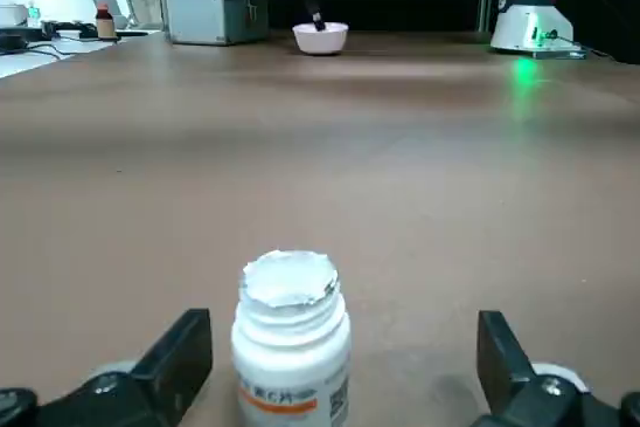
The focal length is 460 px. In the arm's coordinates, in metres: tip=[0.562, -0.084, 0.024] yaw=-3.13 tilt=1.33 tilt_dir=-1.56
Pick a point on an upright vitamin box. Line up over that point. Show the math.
Upright vitamin box: pixel (290, 344)
Spot straight below the gripper: (348, 369)
Offset right in the picture ≈ -0.012 m
Offset up in the picture ≈ -0.035 m (as if seen from straight overhead; perspective puts the point's pixel above the landing spot)
Picture right, in the arm's axes = (cos(yaw), sin(yaw)) = (cos(-3.13), sin(-3.13)) = (-1.000, -0.012)
Picture up, in the arm's axes = (-sin(yaw), cos(yaw)) = (0.012, -1.000)
Move = offset right × picture right + offset up × picture up = -0.012 × (-1.000, -0.012) + (-0.035) × (0.012, -1.000) = (0.012, 0.035) m
New position = tip + move = (0.562, -0.084) + (0.012, 0.035) = (0.574, -0.049) m
Distance to move = √(0.012² + 0.035²) = 0.037 m
Already lined up (within 0.02 m)? 0.037 ≥ 0.02, so no
